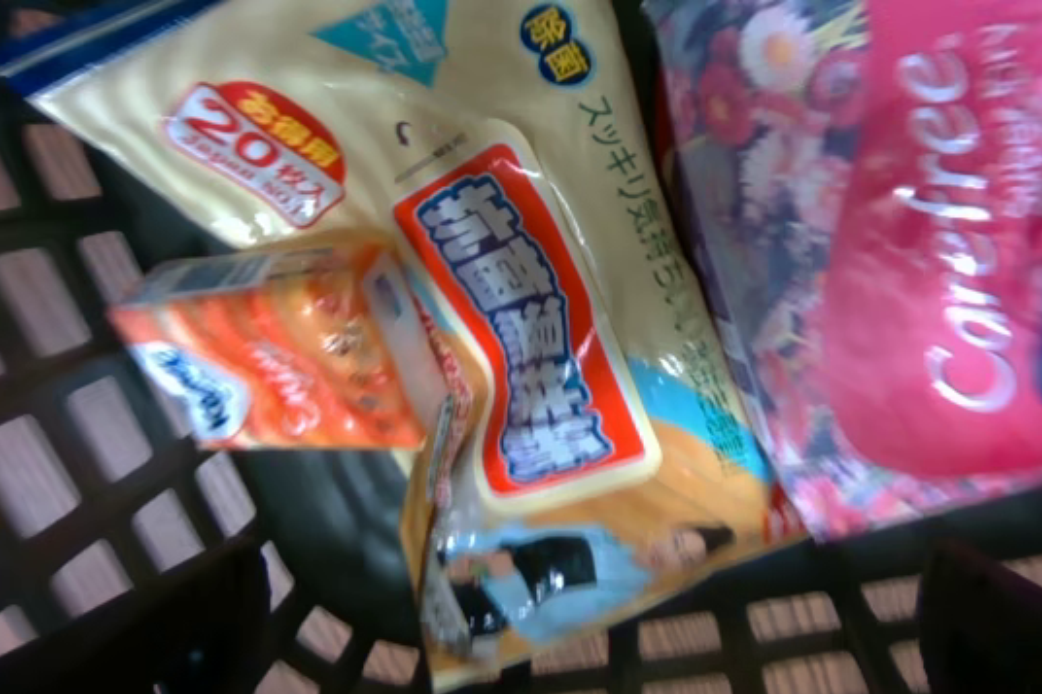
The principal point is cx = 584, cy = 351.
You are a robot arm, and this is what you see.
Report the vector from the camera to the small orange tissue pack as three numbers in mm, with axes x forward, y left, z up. 156, 77, 5
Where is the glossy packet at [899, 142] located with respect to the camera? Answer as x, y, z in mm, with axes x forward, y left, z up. 120, -60, 40
